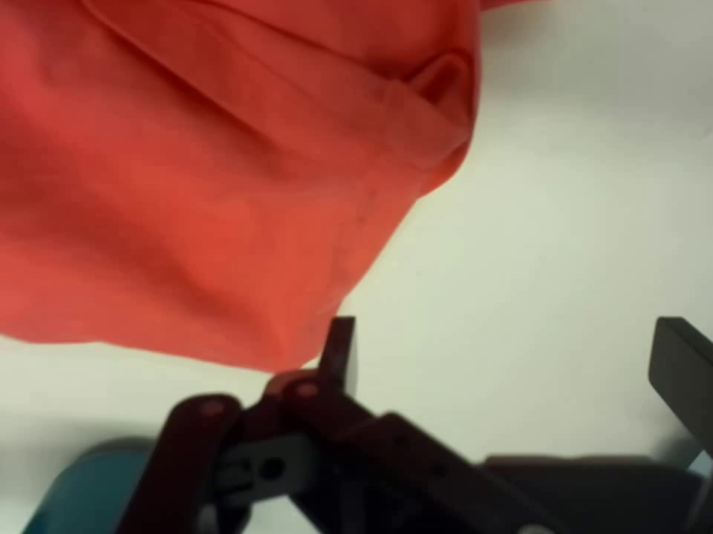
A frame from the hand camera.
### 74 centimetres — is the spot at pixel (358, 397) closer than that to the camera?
Yes.

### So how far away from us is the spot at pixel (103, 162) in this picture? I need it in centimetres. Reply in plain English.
Seen from the camera, the spot at pixel (103, 162) lies at a depth of 22.1 centimetres.

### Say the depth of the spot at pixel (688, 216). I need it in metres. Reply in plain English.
Seen from the camera, the spot at pixel (688, 216) lies at a depth of 0.244 metres.

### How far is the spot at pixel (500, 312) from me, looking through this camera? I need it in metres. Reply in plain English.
Measured from the camera, the spot at pixel (500, 312) is 0.275 metres away.

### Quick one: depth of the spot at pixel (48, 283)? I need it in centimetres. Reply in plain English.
Looking through the camera, the spot at pixel (48, 283) is about 23.5 centimetres away.

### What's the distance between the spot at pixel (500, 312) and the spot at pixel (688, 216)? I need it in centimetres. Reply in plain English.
The distance from the spot at pixel (500, 312) to the spot at pixel (688, 216) is 9.8 centimetres.

